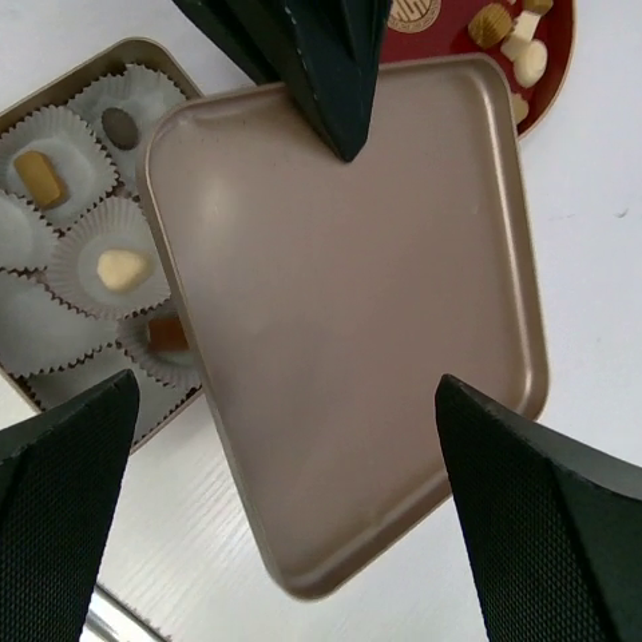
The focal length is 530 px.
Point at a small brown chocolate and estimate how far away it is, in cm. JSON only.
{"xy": [165, 328], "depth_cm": 32.9}
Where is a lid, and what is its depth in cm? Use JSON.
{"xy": [335, 284], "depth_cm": 21.1}
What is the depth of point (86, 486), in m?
0.111
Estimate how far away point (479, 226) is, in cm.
26.2
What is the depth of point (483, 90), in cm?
24.3
